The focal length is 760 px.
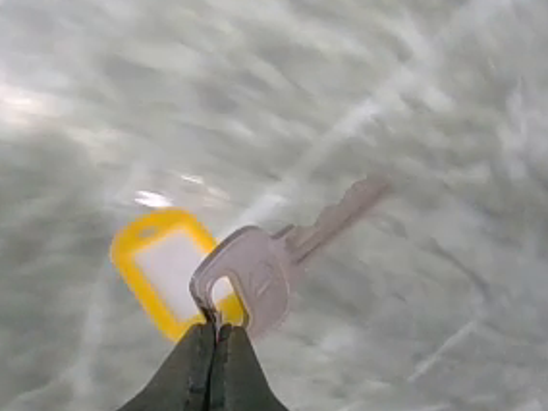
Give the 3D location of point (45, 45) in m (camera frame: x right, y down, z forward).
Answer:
(-0.078, -0.054, 0.258)

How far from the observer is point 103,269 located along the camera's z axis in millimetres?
269

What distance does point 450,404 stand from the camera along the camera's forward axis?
25.5 cm

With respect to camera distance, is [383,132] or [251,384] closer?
[251,384]

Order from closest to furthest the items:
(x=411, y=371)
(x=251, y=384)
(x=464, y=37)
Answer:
1. (x=251, y=384)
2. (x=464, y=37)
3. (x=411, y=371)

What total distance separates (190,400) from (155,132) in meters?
0.17

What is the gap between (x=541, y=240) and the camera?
0.24 m

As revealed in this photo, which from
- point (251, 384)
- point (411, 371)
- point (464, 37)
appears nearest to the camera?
point (251, 384)

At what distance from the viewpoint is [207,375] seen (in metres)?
0.11

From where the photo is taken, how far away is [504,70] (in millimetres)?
234

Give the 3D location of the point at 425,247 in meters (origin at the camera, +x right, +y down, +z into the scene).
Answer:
(0.049, 0.014, 0.247)

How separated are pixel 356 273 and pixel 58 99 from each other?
0.12 meters

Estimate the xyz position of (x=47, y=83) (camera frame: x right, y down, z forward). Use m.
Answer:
(-0.078, -0.042, 0.261)

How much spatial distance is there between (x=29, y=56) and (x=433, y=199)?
144 mm

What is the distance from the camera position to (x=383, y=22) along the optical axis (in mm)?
238

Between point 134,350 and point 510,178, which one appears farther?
point 134,350

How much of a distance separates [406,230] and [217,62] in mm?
82

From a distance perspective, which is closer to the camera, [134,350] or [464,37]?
[464,37]

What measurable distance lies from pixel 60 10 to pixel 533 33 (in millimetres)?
151

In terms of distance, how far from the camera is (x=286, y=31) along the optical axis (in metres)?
0.24

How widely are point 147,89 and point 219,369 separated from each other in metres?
0.16

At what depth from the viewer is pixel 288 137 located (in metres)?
0.25

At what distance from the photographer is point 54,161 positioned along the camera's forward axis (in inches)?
10.43
